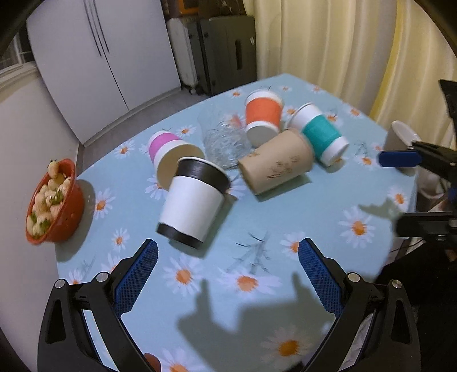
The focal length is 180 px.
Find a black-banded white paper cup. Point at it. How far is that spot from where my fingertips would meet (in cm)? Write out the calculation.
Where the fingertips would meet: at (228, 237), depth ≈ 13.1 cm
Black-banded white paper cup: at (199, 186), depth ≈ 18.6 cm
Forward = object depth - fingertip depth = 18.6 - 13.1 = 5.5 cm
Right of the fingertips ≈ -3.2 cm
Down from the fingertips ≈ -4.0 cm
Straight-line distance = sqrt(forward^2 + right^2 + down^2) = sqrt(5.5^2 + (-3.2)^2 + (-4.0)^2) = 7.5 cm
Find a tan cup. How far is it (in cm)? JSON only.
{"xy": [286, 156], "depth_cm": 20.7}
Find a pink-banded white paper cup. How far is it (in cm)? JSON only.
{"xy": [167, 147], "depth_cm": 21.1}
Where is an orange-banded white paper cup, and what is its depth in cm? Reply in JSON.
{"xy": [264, 105], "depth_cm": 26.7}
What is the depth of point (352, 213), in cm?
21.3
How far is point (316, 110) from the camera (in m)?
0.24
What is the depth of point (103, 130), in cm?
116.5
